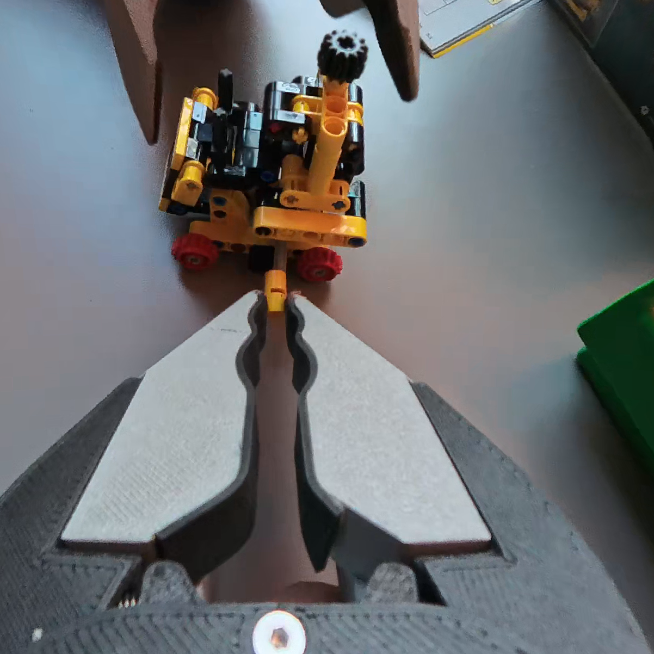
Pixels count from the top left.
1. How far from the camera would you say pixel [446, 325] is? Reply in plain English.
Pixel [446, 325] has a depth from the camera of 18.7 centimeters.
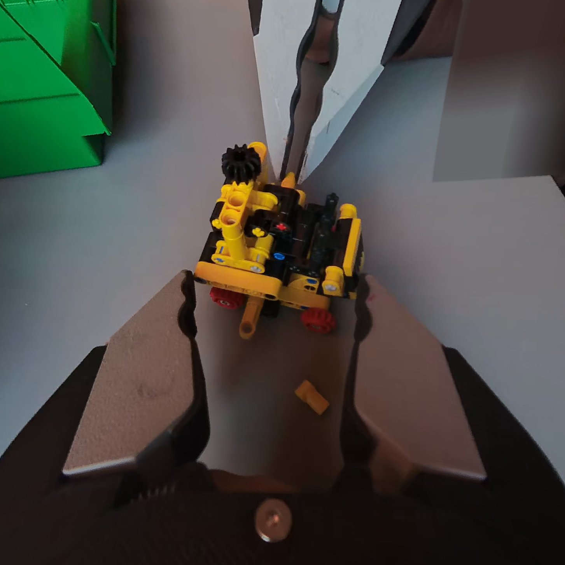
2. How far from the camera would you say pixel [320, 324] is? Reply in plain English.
Pixel [320, 324] has a depth from the camera of 14.9 centimeters.
